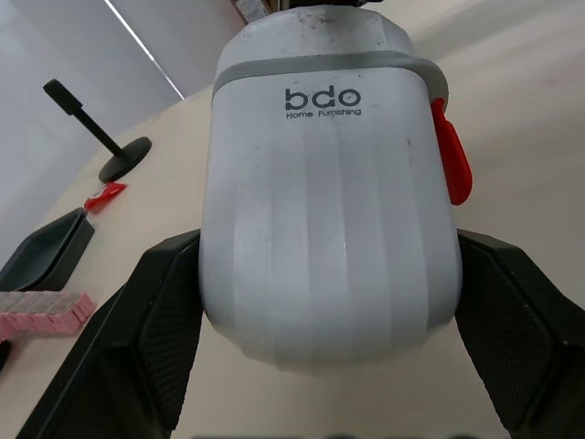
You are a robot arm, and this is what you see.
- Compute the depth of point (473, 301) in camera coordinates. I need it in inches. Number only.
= 3.2
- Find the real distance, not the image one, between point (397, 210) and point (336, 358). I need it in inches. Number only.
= 1.3
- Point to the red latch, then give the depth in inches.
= (452, 165), 4.2 inches
